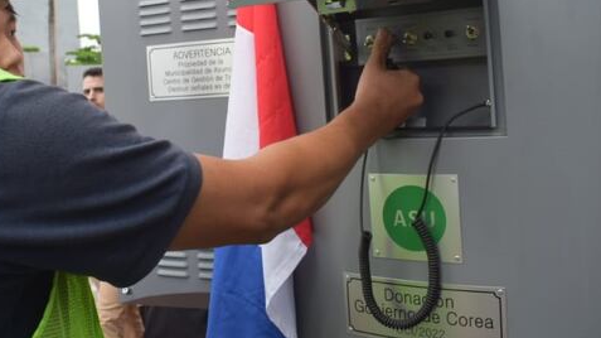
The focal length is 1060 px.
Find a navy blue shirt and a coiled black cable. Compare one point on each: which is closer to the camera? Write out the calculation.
Navy blue shirt: pixel (27, 189), depth ≈ 93.4 cm
Coiled black cable: pixel (426, 244), depth ≈ 129.3 cm
Comparison: 93.4 < 129.3
Answer: navy blue shirt
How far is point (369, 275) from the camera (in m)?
1.343
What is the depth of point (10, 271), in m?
0.953
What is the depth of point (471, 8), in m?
1.295
